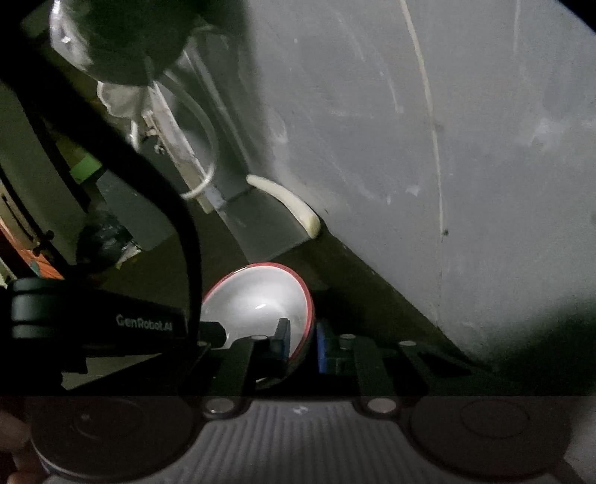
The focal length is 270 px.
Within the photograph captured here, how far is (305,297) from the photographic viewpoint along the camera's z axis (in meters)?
0.153

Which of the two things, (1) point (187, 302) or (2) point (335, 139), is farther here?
(1) point (187, 302)

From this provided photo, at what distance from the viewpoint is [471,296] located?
5.23 inches

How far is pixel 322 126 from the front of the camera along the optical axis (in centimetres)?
18.5

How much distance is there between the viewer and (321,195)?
0.272 m

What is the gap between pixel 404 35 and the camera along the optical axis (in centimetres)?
7.4

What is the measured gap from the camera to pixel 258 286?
0.591 ft

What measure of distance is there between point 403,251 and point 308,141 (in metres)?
0.122

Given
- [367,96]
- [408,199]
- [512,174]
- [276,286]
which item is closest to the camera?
[512,174]

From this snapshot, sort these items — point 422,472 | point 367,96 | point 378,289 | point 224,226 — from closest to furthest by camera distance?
1. point 422,472
2. point 367,96
3. point 378,289
4. point 224,226

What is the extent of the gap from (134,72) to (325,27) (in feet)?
0.900

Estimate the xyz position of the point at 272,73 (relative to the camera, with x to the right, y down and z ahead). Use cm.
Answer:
(-2.5, -15.8, 19.7)

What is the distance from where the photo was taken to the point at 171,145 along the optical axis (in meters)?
0.578

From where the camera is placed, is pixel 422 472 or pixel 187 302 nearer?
pixel 422 472

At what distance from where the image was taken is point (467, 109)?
75 mm

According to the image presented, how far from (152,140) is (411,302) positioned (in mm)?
953

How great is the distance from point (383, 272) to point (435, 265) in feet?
0.263

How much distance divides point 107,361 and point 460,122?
1.301 ft

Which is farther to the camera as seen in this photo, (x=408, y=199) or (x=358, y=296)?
(x=358, y=296)

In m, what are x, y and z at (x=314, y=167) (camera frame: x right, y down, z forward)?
(0.012, -0.084, 0.247)

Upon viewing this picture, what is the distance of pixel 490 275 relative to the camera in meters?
0.111

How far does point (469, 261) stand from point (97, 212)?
1.948 m

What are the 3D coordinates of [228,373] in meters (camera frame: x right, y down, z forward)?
(-0.021, 0.033, 0.072)
